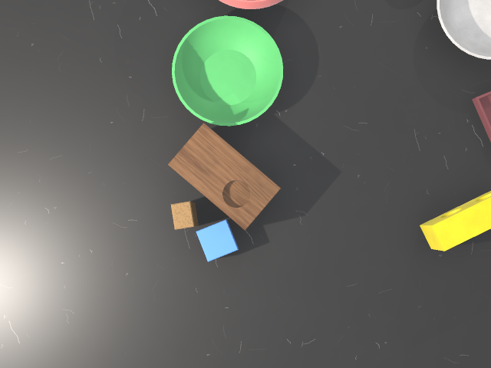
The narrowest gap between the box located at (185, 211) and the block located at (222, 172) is 13 mm.
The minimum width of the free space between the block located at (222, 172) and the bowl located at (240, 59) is 5 mm.
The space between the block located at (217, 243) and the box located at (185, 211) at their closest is 5 mm.
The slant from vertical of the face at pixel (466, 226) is 90°.
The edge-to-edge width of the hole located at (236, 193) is 28 mm.
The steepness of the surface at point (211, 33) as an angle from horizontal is 56°.
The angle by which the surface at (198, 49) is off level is 49°.
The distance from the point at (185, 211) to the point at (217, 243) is 55 mm.
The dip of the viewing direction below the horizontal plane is 87°.
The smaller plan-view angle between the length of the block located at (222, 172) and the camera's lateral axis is 40°.
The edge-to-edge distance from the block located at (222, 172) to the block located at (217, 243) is 4 mm.
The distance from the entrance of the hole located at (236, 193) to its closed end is 7 mm.
